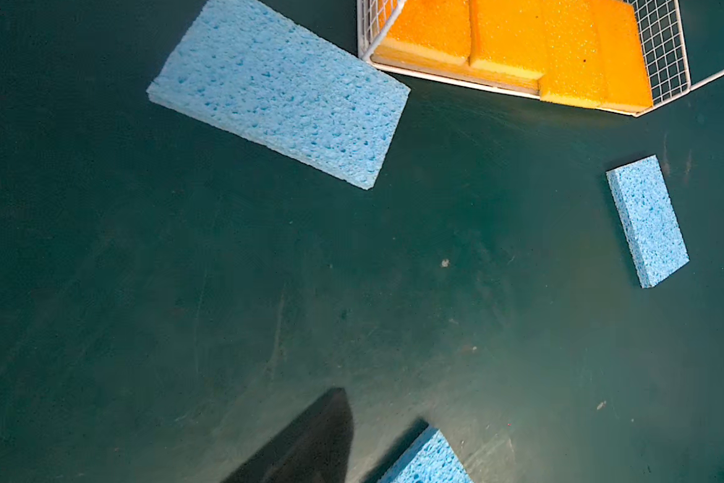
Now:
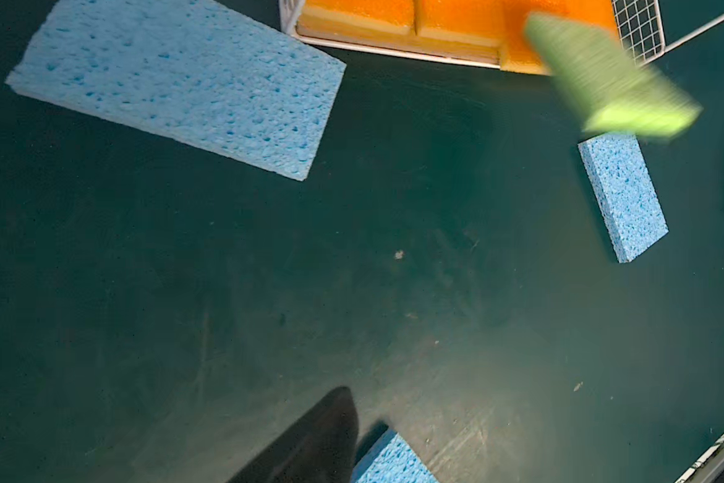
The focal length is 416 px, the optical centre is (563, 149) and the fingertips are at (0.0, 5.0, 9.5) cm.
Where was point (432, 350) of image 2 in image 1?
[470, 355]
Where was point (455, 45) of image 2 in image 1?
[502, 76]
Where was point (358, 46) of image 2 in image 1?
[419, 73]
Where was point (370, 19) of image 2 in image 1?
[434, 51]
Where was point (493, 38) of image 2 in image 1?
[535, 71]
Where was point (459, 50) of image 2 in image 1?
[504, 80]
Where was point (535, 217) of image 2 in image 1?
[566, 238]
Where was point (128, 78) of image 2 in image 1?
[238, 92]
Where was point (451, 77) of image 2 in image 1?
[496, 104]
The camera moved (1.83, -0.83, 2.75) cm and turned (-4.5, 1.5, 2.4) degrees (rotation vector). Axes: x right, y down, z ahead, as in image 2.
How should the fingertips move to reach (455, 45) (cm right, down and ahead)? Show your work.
Match in image 1: (502, 76)
Lens distortion: small
Corrected for the turn = (502, 76) rotated by (4.5, -1.5, -2.4) degrees = (486, 44)
Shift in x = 486 − 455 = 31 px
Pixels from centre = 486 − 563 = -77 px
Depth = (focal length × move right − pixels from centre × move ahead) / shift = (416 × 1.83 − (-77) × 2.75) / 31 = (761.28 − (-211.75)) / 31 = 973.03 / 31 = 31.4 cm
Right of the camera ≈ -8.2 cm
Down from the camera ≈ -7.3 cm
Offset = (right, down, depth) − fingertips = (-8.2, -7.3, 31.4) − (0.0, 5.0, 9.5) = (-8.2, -12.3, 21.9) cm
Between the fingers? no
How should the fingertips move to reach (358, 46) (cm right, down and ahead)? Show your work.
Match in image 1: (419, 73)
Lens distortion: small
Corrected for the turn = (419, 73) rotated by (4.5, -1.5, -2.4) degrees = (400, 44)
Shift in x = 400 − 358 = 42 px
Pixels from centre = 400 − 563 = -163 px
Depth = (focal length × move right − pixels from centre × move ahead) / shift = (416 × 1.83 − (-163) × 2.75) / 42 = (761.28 − (-448.25)) / 42 = 1209.53 / 42 = 28.8 cm
Right of the camera ≈ -14.2 cm
Down from the camera ≈ -6.7 cm
Offset = (right, down, depth) − fingertips = (-14.2, -6.7, 28.8) − (0.0, 5.0, 9.5) = (-14.2, -11.7, 19.3) cm
Between the fingers? no
